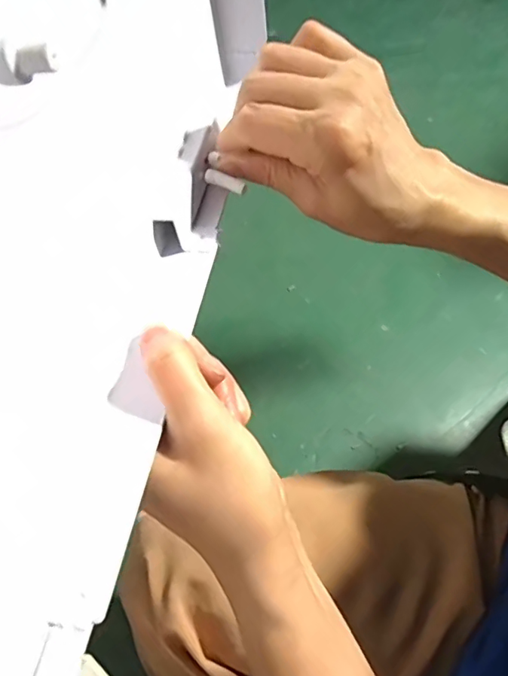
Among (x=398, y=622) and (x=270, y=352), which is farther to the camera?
(x=270, y=352)

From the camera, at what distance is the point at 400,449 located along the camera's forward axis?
98.0 cm

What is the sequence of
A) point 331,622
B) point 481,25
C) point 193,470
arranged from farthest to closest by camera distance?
point 481,25, point 331,622, point 193,470

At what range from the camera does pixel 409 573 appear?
1.212 feet

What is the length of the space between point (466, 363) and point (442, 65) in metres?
0.98

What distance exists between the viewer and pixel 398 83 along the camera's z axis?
1.39 m

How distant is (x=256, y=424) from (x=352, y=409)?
18.7 cm

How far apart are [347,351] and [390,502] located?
683 mm

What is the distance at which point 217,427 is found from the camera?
0.653ft

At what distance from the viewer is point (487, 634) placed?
365 millimetres

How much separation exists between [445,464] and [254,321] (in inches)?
17.72

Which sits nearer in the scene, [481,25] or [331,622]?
[331,622]

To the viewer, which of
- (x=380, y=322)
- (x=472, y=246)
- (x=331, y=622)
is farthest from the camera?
(x=380, y=322)

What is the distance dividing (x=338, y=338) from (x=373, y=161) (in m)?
0.85

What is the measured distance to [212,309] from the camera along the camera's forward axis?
1.03m

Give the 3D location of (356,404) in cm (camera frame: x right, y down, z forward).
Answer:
(19.7, 12.9, 99.9)

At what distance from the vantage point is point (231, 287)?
104.0 centimetres

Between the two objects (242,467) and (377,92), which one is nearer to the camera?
(242,467)

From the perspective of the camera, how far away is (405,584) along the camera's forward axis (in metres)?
0.37

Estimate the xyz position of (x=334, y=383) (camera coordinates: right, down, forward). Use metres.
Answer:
(0.157, 0.089, 1.013)

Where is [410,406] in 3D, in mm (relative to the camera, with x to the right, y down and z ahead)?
(311, 137, 1030)

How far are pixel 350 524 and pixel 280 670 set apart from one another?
0.575 feet

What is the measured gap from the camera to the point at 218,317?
102.5 cm
